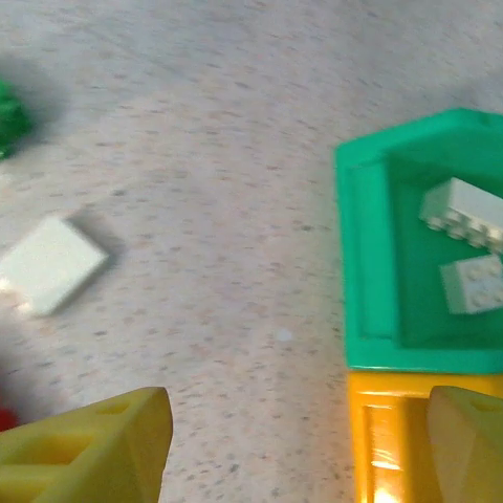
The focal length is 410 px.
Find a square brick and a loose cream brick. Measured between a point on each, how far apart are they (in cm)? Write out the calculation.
Square brick: pixel (475, 285), depth ~ 24.6 cm
Loose cream brick: pixel (48, 264), depth ~ 18.8 cm
Difference across the image ~ 22.3 cm
Depth difference = 24.6 - 18.8 = 5.8 cm
Distance = sqrt(difference across the image**2 + depth difference**2) = sqrt(22.3**2 + 5.8**2) = 23.0 cm
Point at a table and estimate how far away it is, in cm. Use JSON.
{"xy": [218, 157], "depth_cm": 23.5}
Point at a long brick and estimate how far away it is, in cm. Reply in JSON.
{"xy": [480, 214], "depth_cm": 24.0}
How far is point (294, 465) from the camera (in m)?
0.220
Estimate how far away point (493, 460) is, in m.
0.065
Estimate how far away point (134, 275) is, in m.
0.212
